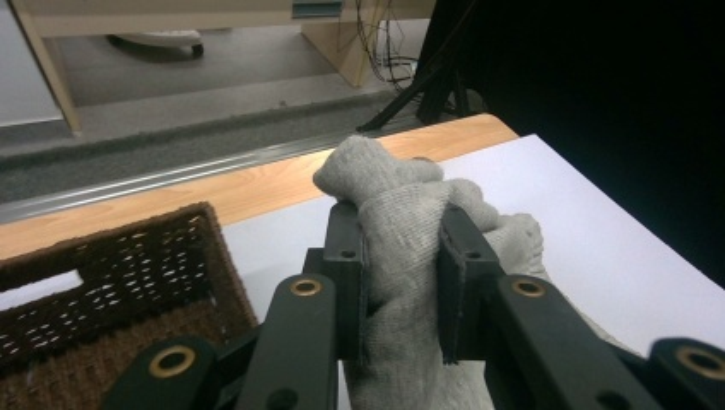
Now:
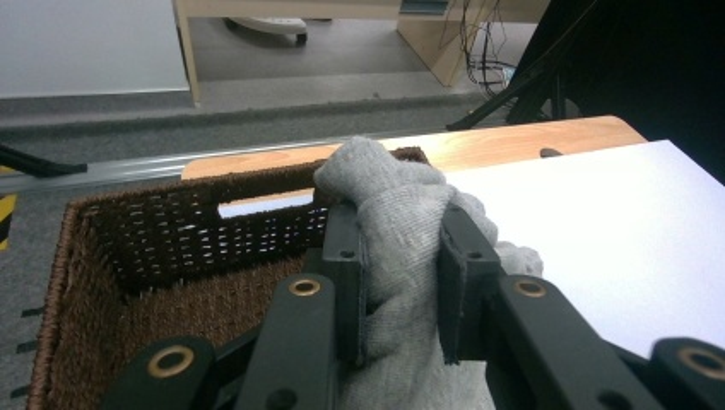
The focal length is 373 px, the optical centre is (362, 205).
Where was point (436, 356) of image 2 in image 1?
moved
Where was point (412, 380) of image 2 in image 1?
moved
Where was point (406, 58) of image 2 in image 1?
[312, 62]
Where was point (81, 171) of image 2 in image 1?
out of view
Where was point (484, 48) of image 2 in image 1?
[387, 46]
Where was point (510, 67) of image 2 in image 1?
[414, 61]
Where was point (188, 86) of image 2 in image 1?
[61, 114]
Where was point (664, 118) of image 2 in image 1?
[551, 103]
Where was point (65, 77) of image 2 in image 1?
out of view
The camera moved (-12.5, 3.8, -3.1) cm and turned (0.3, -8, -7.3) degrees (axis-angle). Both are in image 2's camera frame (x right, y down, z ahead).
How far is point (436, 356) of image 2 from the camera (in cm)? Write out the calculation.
Same point in image 1: it moved, so can't triangulate
Depth by eye ≈ 8.7 cm
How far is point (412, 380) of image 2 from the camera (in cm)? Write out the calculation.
Same point in image 1: it moved, so can't triangulate
Depth by eye ≈ 8.2 cm
